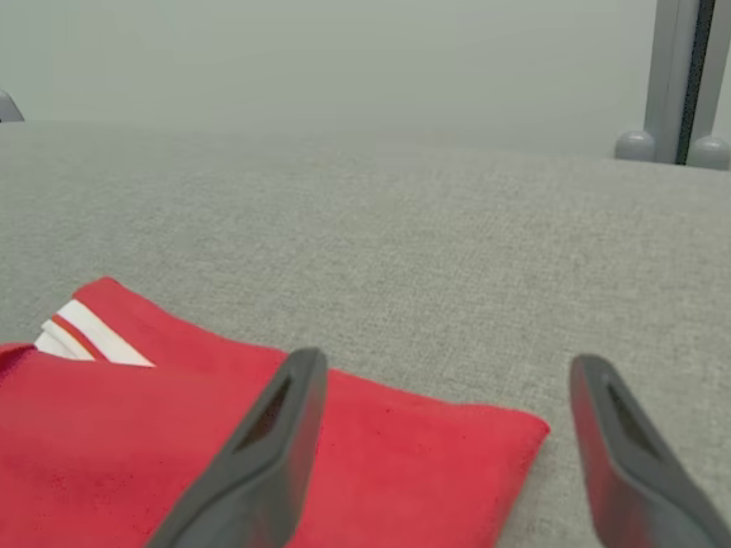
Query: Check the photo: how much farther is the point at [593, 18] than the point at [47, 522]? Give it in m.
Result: Approx. 0.395 meters
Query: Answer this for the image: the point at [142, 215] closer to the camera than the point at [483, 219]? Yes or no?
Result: No
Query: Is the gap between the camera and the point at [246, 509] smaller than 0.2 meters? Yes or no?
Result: Yes
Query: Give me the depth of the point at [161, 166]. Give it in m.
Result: Approx. 0.434 meters
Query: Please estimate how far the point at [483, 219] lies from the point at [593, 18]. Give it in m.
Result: Approx. 0.360 meters
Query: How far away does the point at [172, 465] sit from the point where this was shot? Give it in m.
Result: Approx. 0.174 meters
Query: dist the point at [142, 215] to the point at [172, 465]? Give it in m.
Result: Approx. 0.224 meters
